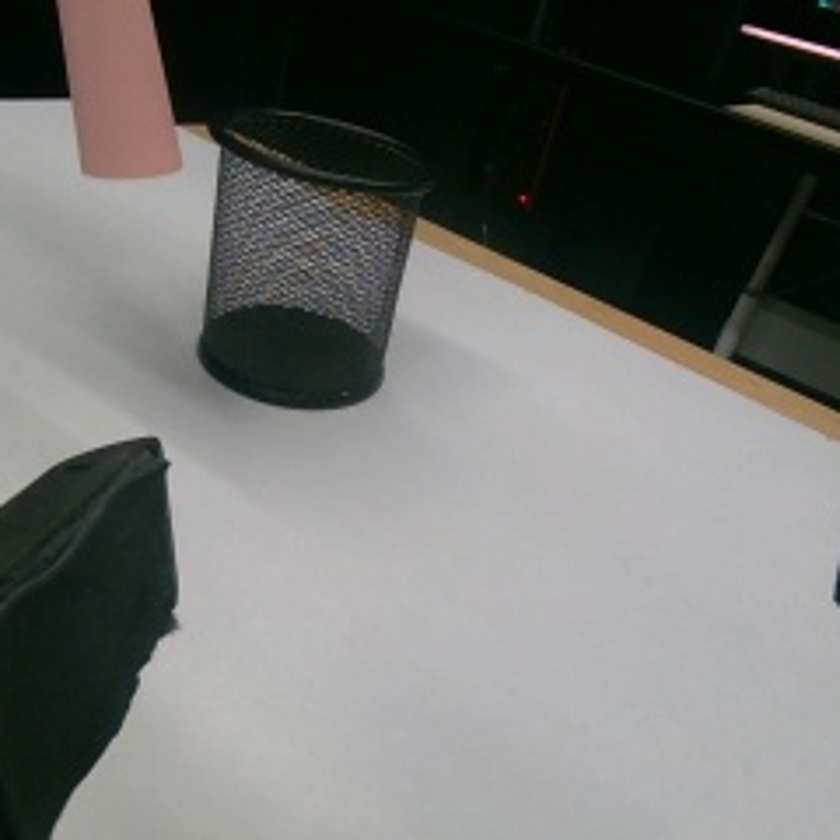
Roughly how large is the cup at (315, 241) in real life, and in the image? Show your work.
Physical size ≈ 12.8 cm
Edge pixels: (302, 409), (325, 115)
Size in pixels = √((325 - 302)² + (409 - 115)²) = 295 px
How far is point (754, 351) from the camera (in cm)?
173.2
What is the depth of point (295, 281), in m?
0.29
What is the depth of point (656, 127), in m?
1.63
